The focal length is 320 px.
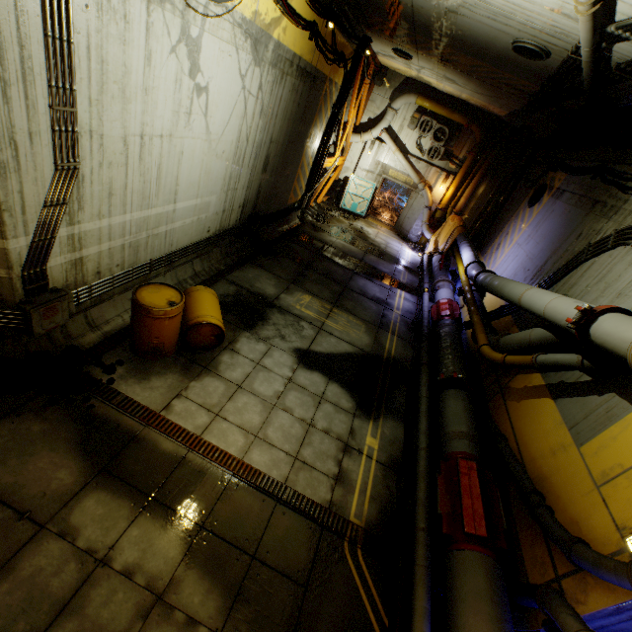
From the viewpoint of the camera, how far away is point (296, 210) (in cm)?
1438

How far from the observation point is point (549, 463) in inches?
205

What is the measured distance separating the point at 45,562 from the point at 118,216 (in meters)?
4.63

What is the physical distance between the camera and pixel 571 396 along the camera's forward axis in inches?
215

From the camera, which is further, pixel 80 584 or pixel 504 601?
pixel 504 601

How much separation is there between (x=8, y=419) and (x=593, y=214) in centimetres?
1164

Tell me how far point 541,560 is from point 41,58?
878 centimetres

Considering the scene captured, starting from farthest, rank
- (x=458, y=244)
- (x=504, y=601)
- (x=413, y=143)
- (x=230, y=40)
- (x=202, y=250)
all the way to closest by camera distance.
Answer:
(x=413, y=143), (x=458, y=244), (x=202, y=250), (x=230, y=40), (x=504, y=601)

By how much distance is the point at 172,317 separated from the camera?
5.32 meters

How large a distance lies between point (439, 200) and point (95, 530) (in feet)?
63.5

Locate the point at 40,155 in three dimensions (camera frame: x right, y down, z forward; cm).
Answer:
(-324, -189, 373)

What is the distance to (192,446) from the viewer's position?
15.5 ft

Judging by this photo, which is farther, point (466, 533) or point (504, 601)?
point (466, 533)

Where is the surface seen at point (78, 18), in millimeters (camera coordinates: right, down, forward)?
(-2579, -3233, 3432)

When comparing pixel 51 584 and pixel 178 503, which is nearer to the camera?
pixel 51 584

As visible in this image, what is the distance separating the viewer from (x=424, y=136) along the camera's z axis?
17.0 metres

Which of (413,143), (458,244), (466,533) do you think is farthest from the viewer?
(413,143)

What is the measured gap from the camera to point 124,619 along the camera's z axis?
3.17 metres

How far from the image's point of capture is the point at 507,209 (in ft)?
43.8

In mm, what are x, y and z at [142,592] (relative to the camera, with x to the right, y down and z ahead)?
(-1843, 2946, 3361)

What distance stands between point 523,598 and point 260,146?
10308mm

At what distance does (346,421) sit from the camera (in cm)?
623

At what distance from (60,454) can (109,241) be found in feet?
10.7
